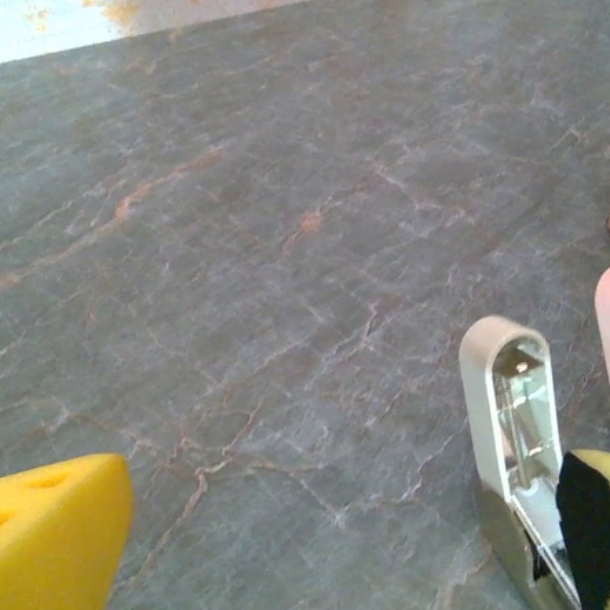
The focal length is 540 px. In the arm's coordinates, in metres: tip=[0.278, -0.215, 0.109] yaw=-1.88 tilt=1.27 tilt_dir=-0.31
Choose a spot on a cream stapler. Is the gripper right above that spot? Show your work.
Cream stapler: pixel (514, 417)
Where the gripper would land: below the picture
Error right in the picture ≈ 0.051 m
Error up in the picture ≈ 0.044 m
Picture right, in the arm's axes = (cos(yaw), sin(yaw)) = (cos(-1.88), sin(-1.88)) = (-0.304, -0.953)
Picture up, in the arm's axes = (-sin(yaw), cos(yaw)) = (0.953, -0.304)
Move = error right × picture right + error up × picture up = 0.051 × (-0.304, -0.953) + 0.044 × (0.953, -0.304) = (0.026, -0.062) m
Goal = tip + move = (0.278, -0.215) + (0.026, -0.062) = (0.304, -0.277) m
Length of the move = √(0.026² + (-0.062)²) = 0.067 m
Lined up (within 0.02 m)? 0.067 ≥ 0.02, so no
